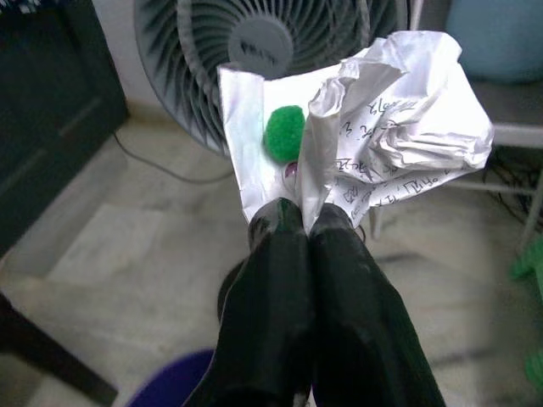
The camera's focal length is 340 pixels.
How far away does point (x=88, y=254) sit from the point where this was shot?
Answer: 947 mm.
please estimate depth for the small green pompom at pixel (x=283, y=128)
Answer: 117 mm.
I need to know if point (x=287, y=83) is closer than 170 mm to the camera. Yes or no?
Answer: Yes.
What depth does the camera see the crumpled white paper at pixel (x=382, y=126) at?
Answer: 105 mm.
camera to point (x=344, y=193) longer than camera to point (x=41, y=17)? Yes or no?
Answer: No.
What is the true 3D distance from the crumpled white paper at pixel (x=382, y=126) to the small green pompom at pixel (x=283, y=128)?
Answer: 32 mm.
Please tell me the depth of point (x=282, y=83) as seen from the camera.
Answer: 134 mm.
